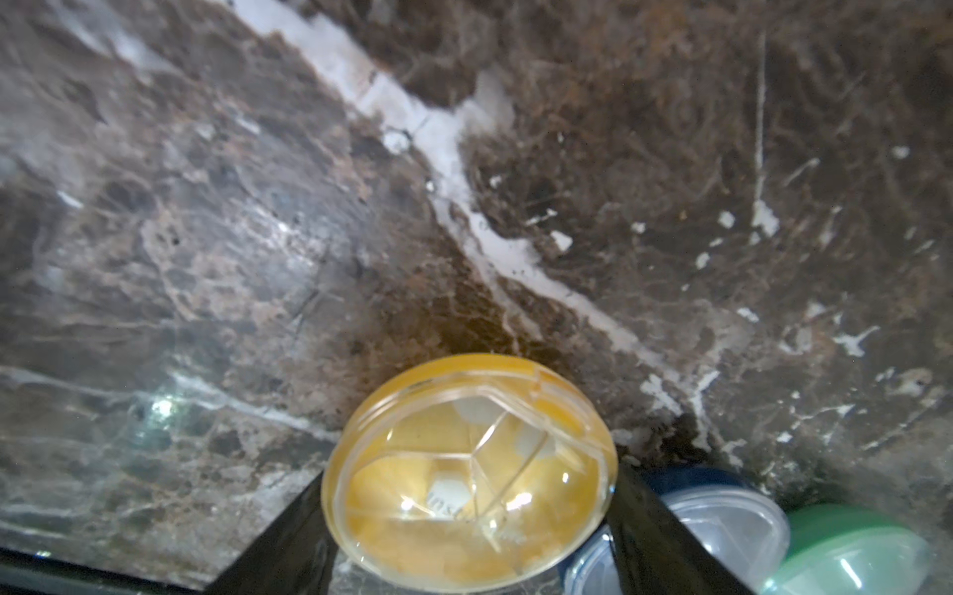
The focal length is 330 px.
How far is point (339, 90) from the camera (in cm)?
6.4
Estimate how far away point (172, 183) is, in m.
0.068
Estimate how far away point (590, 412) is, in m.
0.082
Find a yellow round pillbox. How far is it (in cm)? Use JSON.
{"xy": [470, 473], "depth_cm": 9.6}
